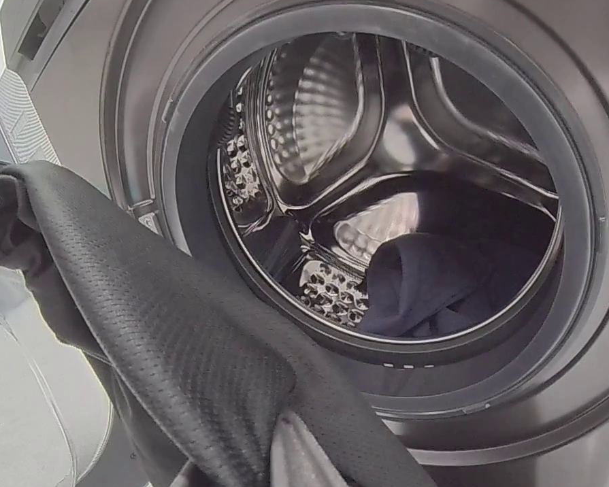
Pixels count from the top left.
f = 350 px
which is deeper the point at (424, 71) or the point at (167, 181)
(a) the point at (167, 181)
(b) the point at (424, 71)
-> (b)
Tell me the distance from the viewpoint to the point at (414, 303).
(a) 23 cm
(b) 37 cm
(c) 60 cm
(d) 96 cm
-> (b)
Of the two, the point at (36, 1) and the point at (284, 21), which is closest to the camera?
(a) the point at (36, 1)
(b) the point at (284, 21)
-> (b)
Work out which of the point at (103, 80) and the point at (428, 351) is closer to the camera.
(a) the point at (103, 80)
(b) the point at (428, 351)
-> (a)
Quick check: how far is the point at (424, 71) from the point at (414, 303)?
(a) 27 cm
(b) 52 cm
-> (a)
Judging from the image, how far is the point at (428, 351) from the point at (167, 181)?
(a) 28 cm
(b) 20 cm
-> (a)
